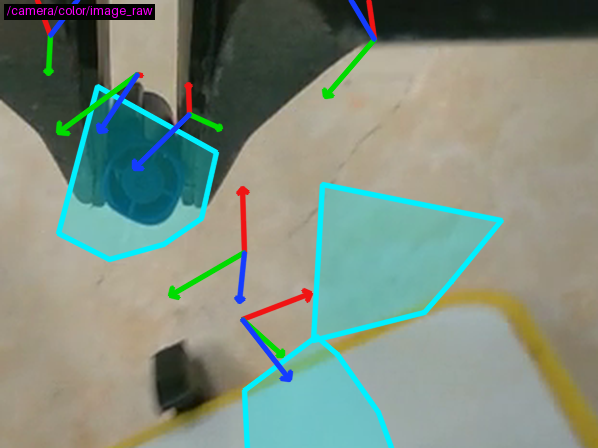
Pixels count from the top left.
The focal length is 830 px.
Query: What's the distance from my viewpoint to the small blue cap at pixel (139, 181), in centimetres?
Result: 12.1cm.
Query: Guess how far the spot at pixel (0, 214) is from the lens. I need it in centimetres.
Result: 33.7cm.
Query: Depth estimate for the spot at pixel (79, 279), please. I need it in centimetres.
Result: 32.6cm.
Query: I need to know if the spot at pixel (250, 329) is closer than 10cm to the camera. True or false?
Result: False.
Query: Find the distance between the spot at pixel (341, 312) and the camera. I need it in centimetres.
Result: 30.1cm.
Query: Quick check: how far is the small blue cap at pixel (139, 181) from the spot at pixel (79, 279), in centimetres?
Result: 21.6cm.
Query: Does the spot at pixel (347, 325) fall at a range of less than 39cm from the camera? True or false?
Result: True.
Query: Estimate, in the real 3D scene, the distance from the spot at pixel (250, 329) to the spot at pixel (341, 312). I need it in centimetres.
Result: 3.4cm.
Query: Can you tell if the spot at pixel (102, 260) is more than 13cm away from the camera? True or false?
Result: True.
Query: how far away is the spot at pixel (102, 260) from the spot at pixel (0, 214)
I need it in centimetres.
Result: 5.3cm.
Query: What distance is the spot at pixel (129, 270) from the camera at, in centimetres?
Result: 32.1cm.
